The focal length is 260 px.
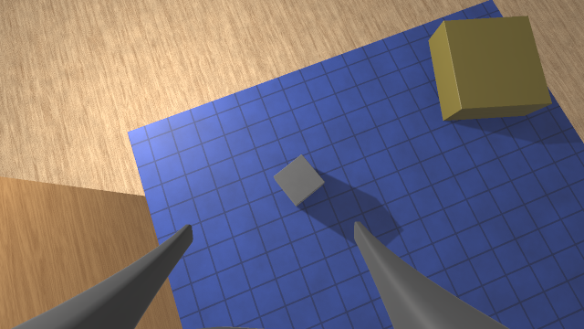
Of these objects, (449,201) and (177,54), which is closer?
(449,201)

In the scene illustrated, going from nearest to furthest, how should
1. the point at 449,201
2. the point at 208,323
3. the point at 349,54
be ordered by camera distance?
the point at 208,323 → the point at 449,201 → the point at 349,54

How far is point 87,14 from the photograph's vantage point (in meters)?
1.280

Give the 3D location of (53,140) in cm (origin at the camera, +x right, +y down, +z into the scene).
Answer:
(-106.0, -10.7, 115.5)

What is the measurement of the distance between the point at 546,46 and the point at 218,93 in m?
1.550

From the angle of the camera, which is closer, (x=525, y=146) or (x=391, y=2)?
(x=525, y=146)

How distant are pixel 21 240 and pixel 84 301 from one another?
606mm

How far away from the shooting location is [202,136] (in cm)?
48.1

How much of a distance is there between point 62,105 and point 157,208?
1146 mm

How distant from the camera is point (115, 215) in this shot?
75.5 centimetres

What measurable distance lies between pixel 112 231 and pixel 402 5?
59.81 inches

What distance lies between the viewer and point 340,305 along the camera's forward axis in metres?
0.423

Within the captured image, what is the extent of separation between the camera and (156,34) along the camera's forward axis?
125.5 centimetres

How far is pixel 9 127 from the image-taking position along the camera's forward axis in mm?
1169

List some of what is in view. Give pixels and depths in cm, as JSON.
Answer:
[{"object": "box", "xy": [487, 68], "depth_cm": 44.3}, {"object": "block", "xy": [298, 180], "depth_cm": 40.6}]

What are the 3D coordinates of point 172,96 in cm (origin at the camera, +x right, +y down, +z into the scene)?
(-55.0, -31.1, 119.1)

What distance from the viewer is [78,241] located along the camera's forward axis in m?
0.596

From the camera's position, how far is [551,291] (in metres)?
0.425
